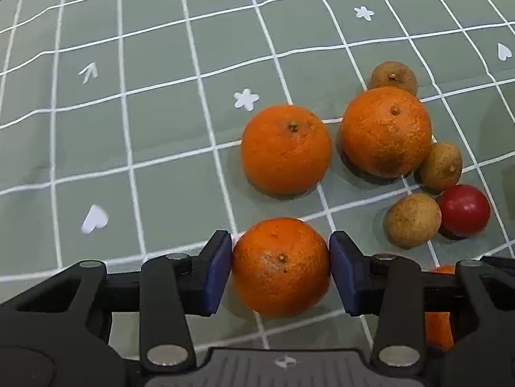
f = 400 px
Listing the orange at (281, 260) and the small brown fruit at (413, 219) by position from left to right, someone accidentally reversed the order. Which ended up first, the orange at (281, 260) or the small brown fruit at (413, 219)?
The small brown fruit.
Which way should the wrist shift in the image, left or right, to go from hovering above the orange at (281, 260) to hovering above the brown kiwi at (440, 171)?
Right.
